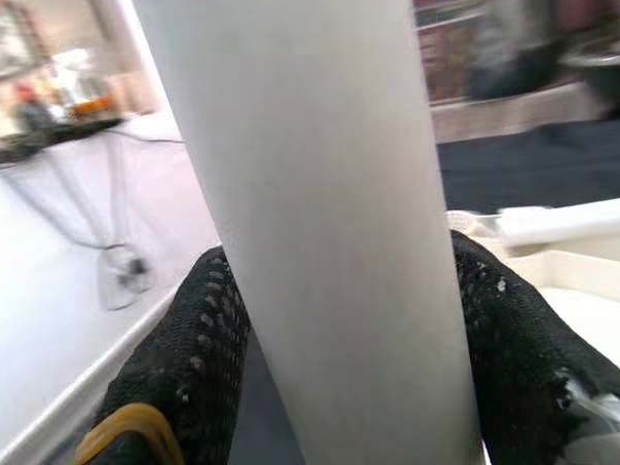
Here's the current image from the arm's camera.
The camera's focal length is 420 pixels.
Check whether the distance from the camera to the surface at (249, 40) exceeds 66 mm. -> No.
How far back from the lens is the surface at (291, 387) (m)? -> Roughly 0.067 m.
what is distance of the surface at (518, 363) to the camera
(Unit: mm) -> Roughly 61 mm.
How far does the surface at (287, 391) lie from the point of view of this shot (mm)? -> Around 68 mm.
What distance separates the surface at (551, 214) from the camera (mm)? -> Roughly 301 mm from the viewpoint.
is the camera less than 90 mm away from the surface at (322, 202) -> Yes.
